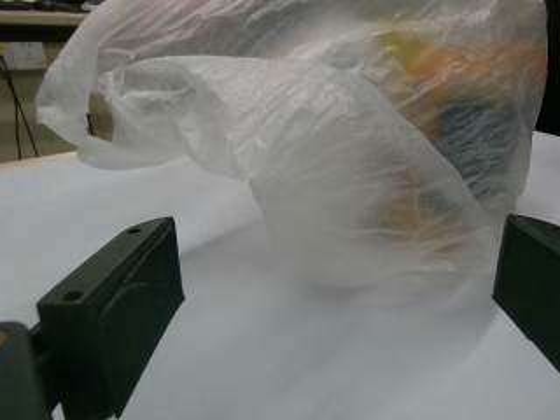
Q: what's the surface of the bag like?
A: it's thin, cloudy and see-through, with lots of wrinkles and creases.
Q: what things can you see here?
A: a plastic bag with something colorful inside, a white tabletop, a wall outlet and some cables
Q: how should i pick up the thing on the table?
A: gently, by the gathered loose plastic
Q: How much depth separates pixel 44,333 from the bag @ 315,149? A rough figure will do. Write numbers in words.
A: ninety millimetres
